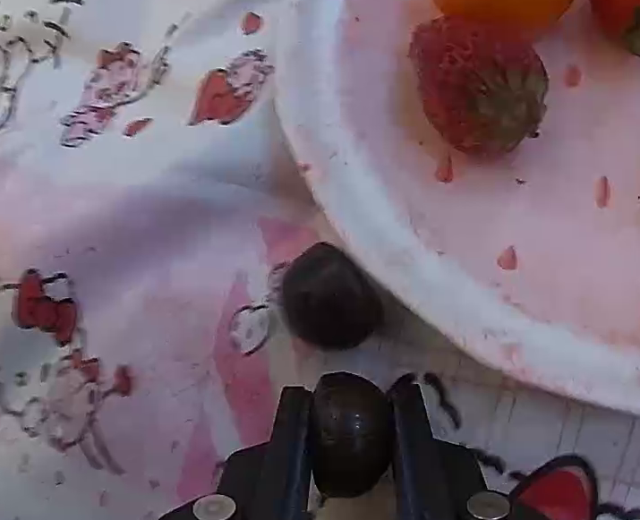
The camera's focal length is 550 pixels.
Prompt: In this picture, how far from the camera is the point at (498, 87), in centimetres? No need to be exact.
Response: Approximately 12 cm.

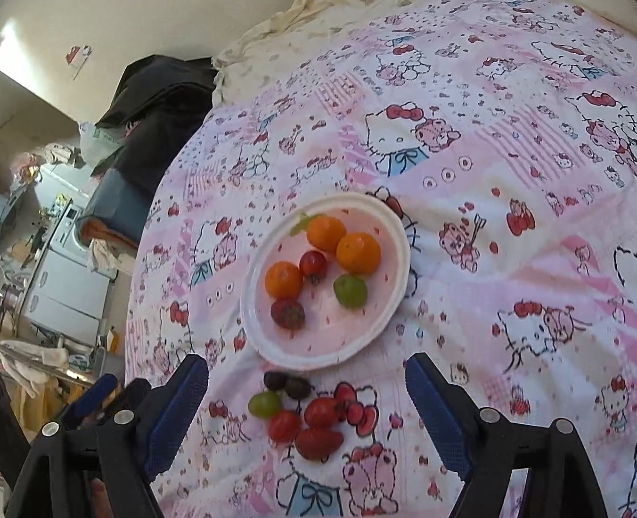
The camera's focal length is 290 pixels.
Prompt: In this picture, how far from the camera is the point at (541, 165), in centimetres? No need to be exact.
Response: Approximately 20 cm.

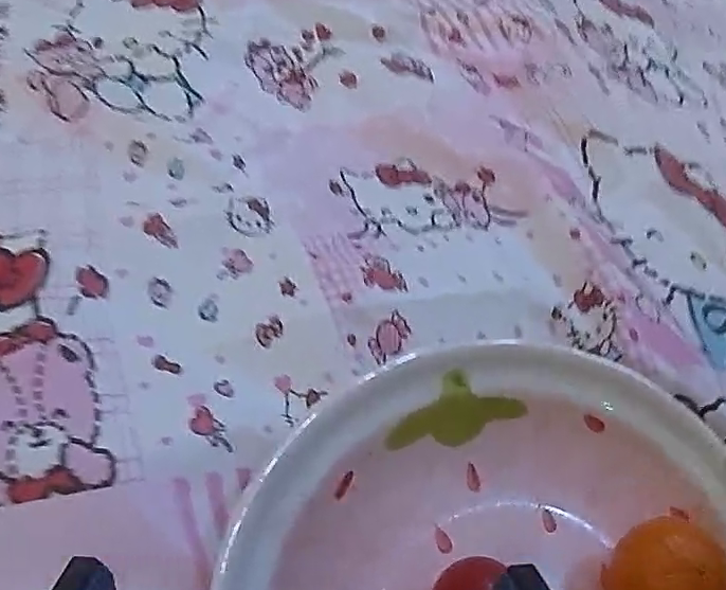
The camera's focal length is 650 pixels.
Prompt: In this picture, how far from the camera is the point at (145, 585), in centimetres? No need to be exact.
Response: Approximately 15 cm.

